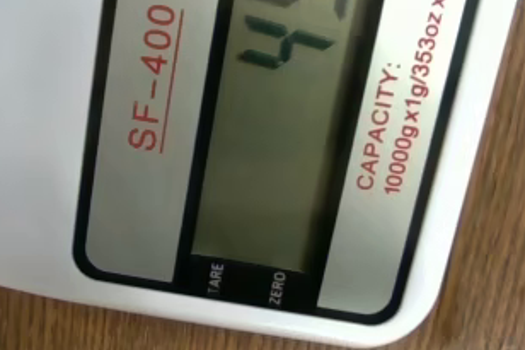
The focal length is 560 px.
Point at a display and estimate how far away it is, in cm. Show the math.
Location: (295, 43)
Endpoints: (219, 87), (344, 108)
Span in pixels = sqrt((344 - 219)^2 + (108 - 87)^2) = 127 px
True span ≈ 2.0 cm
Distance = focal length * true span / span in pixels = 560 * 2.0 / 127 = 8.8 cm
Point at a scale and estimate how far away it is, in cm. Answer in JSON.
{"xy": [125, 105], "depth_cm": 8.7}
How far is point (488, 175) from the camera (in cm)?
10.3
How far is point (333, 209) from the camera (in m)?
0.091
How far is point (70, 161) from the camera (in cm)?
8.9
